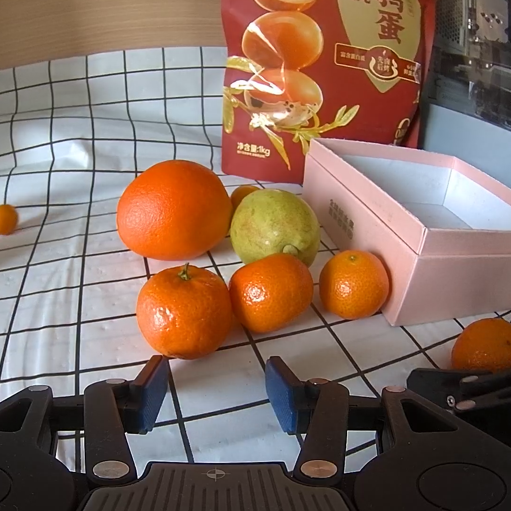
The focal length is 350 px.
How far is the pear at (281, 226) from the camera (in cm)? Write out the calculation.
Actual size ~ 5.7 cm
Edges: (231, 224), (319, 228)
Size in the image = sqrt((319 - 231)**2 + (228 - 224)**2) = 88 px
Depth = focal length * actual size / size in the image = 350 * 5.7 / 88 = 22.7 cm
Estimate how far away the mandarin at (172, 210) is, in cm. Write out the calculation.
Actual size ~ 7.8 cm
Edges: (117, 210), (232, 210)
Size in the image = 232 - 117 = 115 px
Depth = focal length * actual size / size in the image = 350 * 7.8 / 115 = 23.7 cm
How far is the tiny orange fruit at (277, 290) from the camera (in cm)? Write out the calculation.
Actual size ~ 4.5 cm
Edges: (232, 308), (311, 277)
Size in the image = sqrt((311 - 232)**2 + (308 - 277)**2) = 85 px
Depth = focal length * actual size / size in the image = 350 * 4.5 / 85 = 18.5 cm
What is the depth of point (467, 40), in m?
0.34
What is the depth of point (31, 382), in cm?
16.4
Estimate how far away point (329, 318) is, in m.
0.21
